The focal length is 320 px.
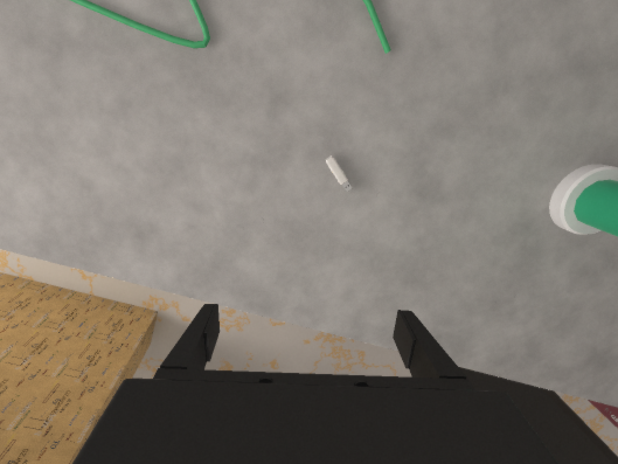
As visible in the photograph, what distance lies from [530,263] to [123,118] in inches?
22.43

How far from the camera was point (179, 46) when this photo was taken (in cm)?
33.0

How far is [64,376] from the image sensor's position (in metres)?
1.014

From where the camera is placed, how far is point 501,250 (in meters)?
0.463

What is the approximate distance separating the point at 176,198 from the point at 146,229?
0.202ft

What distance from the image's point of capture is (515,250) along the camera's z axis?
18.30 inches

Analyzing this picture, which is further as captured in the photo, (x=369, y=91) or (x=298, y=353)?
(x=298, y=353)

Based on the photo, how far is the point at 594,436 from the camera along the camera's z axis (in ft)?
3.414

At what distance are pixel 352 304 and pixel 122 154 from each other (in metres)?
0.365

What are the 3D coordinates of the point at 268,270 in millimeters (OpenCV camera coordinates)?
(-59, 54, 439)

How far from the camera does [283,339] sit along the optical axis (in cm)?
158.4

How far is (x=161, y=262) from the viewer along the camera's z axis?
419mm

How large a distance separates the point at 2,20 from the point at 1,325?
1.268 m

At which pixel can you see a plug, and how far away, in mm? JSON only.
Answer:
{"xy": [338, 173], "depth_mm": 388}

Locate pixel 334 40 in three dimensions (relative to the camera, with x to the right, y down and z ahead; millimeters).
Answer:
(26, -207, 345)

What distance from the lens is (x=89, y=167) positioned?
365mm
